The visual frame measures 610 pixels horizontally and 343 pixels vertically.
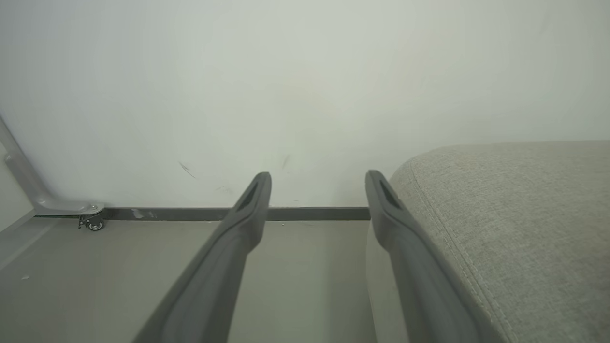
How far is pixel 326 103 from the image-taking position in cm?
56.9

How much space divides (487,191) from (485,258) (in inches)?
3.18

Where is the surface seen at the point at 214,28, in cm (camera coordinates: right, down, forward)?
(-18.5, -29.1, 50.2)

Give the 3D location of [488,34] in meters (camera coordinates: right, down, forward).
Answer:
(0.363, -0.272, 0.475)

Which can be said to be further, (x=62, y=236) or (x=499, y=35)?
(x=62, y=236)

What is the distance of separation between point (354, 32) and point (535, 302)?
0.505 meters

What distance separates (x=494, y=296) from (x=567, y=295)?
4.2 cm

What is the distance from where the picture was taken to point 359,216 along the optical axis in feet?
2.430

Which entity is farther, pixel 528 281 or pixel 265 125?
pixel 265 125

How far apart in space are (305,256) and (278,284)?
0.348 feet

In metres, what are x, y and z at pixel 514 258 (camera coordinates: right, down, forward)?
(0.162, 0.067, 0.174)

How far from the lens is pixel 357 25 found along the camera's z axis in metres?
0.485

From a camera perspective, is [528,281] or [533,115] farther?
[533,115]

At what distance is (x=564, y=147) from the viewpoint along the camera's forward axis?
28.9 centimetres

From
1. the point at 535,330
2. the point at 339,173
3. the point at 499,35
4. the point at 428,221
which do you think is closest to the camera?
the point at 535,330

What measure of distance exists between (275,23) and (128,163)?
0.560 meters

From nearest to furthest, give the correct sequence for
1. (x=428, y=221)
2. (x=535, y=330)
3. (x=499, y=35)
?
(x=535, y=330), (x=428, y=221), (x=499, y=35)

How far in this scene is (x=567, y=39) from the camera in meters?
0.465

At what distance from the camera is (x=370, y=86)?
54.3 centimetres

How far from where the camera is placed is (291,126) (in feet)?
1.979

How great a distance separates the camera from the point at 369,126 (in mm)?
592

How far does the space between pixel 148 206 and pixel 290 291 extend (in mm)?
552

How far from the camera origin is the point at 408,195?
0.968 ft
